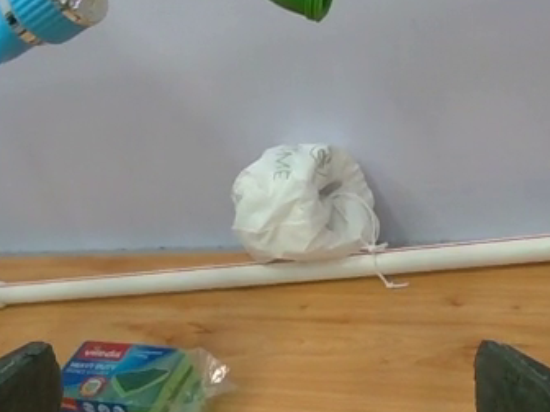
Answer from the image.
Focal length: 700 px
farther target (the spot at pixel (120,58), the spot at pixel (491,304)) = spot at pixel (120,58)
the spot at pixel (205,169)/the spot at pixel (529,316) farther from lens = spot at pixel (205,169)
3D dist the spot at pixel (411,228) to the spot at pixel (491,304) (centimetres) = 15.6
the spot at pixel (285,35) depth (centimetres) = 69.9
depth of the spot at pixel (411,228) (centimetres) = 76.2
depth at the spot at pixel (146,270) (centimetres) = 84.9
measured distance the spot at pixel (285,35) to the spot at pixel (120,58) (centimetres) = 19.5
real distance the spot at pixel (205,169) to the spot at pixel (146,270) (centimetres) = 14.5
